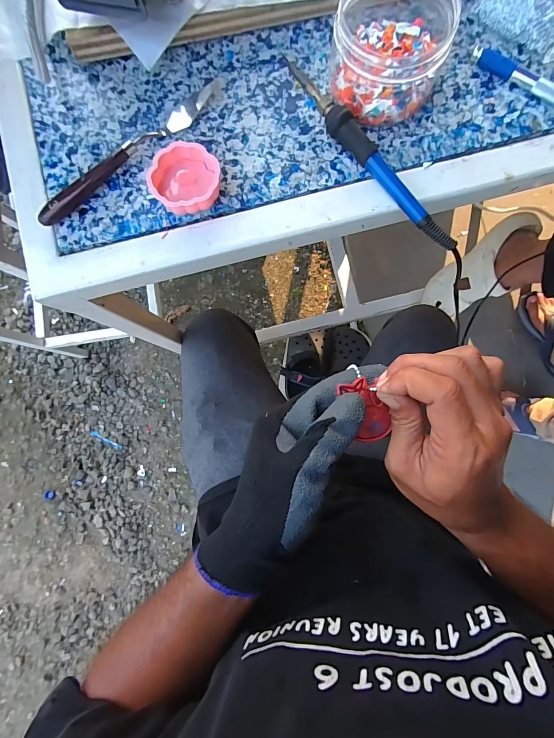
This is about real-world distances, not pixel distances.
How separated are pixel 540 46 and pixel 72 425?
128.1 cm

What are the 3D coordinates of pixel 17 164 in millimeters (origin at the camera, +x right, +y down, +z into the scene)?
(-230, -182, 301)

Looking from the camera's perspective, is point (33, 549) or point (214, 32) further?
point (33, 549)

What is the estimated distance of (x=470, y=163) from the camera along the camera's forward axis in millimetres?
290

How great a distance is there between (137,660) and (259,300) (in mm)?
945

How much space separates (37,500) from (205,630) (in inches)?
43.48

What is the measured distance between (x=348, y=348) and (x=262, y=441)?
77.2cm

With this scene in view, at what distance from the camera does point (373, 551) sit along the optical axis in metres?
0.31

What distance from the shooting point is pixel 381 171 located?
0.28 m

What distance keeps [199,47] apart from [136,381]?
934 mm

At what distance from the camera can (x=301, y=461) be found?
8.55 inches

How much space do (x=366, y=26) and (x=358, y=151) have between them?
0.12 metres

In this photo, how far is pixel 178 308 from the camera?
1.09 meters

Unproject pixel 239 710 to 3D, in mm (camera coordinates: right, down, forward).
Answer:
(-21, 193, 192)

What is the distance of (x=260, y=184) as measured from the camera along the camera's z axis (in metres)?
0.29

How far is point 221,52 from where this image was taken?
30.7cm

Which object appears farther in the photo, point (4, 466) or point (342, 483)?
point (4, 466)

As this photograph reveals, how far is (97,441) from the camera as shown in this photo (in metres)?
1.09

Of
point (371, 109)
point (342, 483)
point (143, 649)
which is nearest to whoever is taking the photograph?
point (143, 649)

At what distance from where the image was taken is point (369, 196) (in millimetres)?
291

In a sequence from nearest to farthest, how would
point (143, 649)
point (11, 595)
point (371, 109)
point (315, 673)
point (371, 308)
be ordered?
point (315, 673)
point (143, 649)
point (371, 109)
point (371, 308)
point (11, 595)

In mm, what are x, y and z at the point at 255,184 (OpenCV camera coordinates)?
(-19, -161, 294)

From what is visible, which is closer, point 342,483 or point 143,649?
point 143,649
